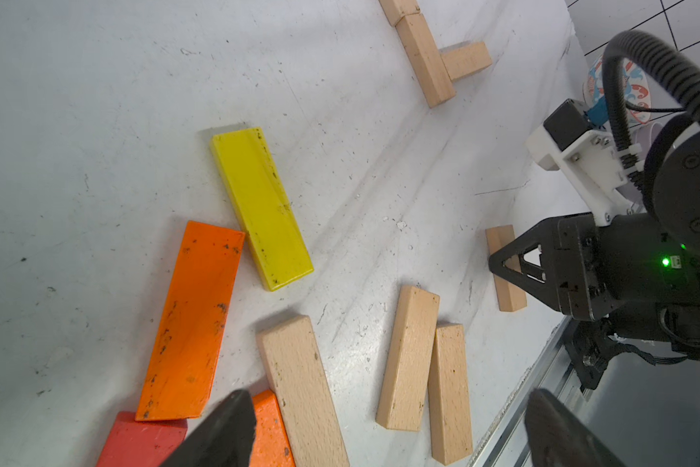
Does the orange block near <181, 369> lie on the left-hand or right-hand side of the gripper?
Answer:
left
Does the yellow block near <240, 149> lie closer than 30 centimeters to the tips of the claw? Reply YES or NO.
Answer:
YES
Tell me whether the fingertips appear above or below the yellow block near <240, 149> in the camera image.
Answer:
below
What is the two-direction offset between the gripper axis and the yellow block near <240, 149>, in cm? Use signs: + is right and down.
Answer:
-8.2, -3.5
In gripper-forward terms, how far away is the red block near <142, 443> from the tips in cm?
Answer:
2.7
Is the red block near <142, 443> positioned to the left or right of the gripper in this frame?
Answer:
left
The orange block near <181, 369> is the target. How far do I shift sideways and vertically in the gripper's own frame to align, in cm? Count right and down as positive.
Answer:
-9.7, 4.6
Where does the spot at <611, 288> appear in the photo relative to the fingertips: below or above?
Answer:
above
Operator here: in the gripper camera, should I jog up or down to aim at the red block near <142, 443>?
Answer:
down
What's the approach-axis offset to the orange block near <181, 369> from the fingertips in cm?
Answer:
4.9
